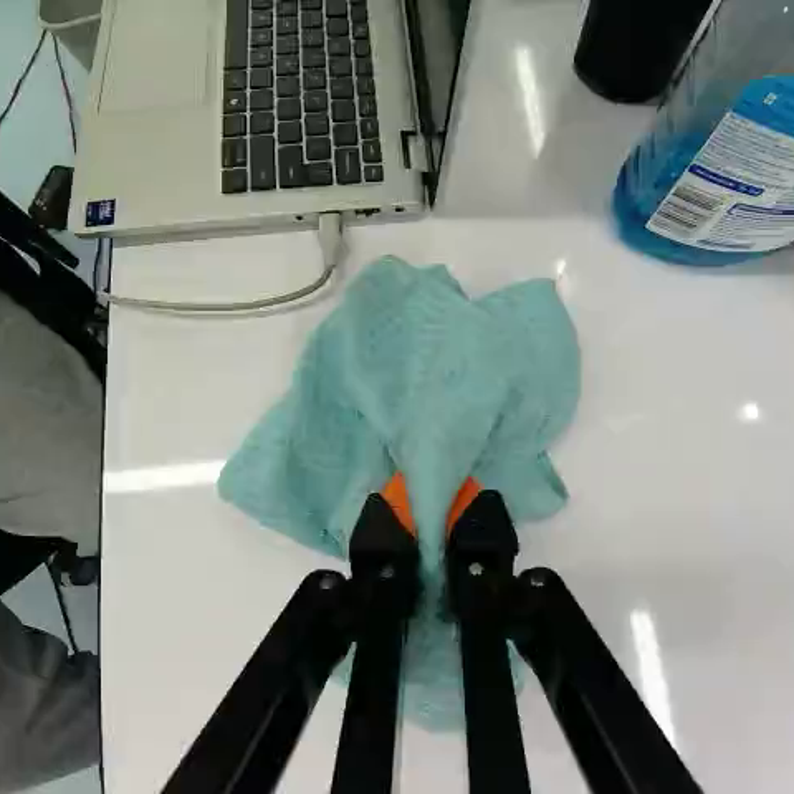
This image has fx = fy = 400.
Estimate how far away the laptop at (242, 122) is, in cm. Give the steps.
Real size ≈ 21.7 cm
Endpoints: (83, 122), (417, 122)
Size in the image = 417 − 83 = 334 px
Depth = focal length × real size / size in the image = 400 × 21.7 / 334 = 26.0 cm
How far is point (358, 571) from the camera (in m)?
0.122
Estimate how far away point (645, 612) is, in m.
0.207
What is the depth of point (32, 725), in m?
0.410
